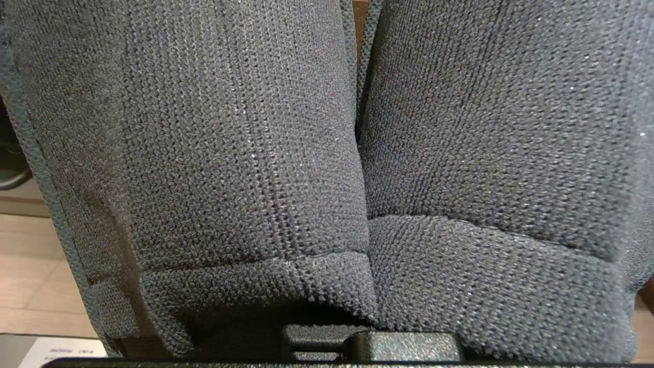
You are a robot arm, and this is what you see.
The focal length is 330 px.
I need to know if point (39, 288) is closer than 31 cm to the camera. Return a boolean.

False

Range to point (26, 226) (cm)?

86.7 cm

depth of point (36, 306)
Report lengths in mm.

720 mm

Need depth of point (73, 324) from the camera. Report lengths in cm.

69.7 cm

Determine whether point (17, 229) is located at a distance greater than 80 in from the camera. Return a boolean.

False

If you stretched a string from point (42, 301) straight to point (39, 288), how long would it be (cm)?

4.0 cm

